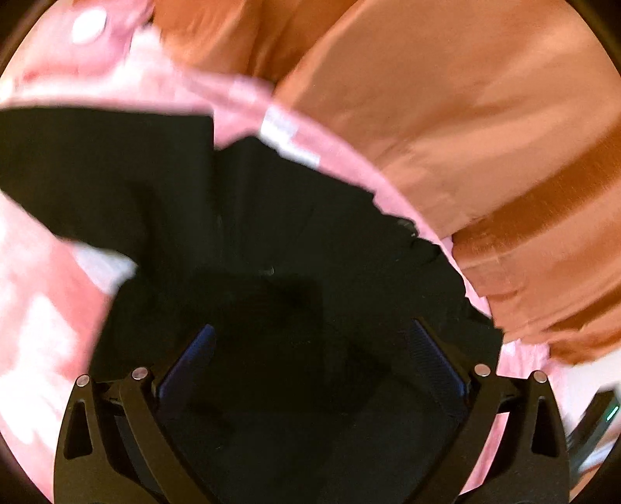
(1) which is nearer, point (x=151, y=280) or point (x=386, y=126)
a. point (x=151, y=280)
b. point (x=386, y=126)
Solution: a
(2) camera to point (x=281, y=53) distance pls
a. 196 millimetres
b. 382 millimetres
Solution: a
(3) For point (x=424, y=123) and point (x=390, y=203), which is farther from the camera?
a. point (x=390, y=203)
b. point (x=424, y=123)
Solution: a
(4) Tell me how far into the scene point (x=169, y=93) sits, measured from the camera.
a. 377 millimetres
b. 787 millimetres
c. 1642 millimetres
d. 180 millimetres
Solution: d
